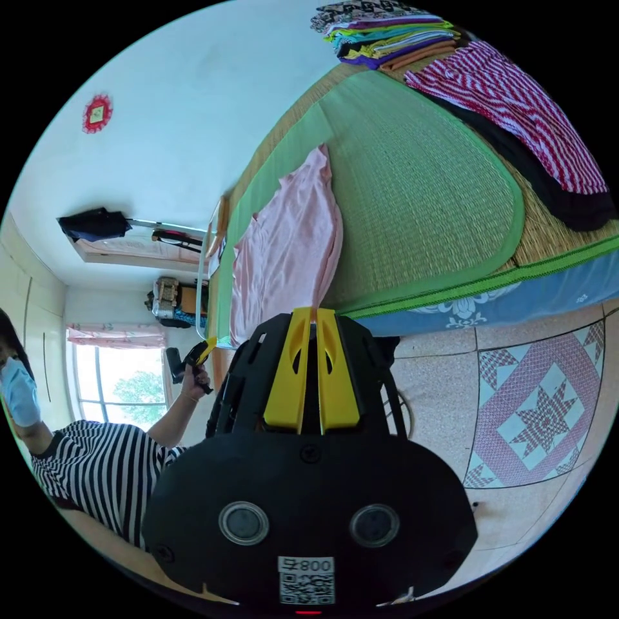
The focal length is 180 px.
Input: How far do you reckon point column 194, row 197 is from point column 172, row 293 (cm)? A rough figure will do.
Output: 229 cm
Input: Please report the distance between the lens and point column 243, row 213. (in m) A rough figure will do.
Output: 1.04 m
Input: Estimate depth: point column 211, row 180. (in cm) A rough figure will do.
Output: 120 cm
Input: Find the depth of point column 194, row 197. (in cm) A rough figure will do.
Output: 134 cm
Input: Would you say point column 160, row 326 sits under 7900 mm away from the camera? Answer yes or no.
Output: yes
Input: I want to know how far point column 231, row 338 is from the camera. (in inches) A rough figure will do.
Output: 35 in
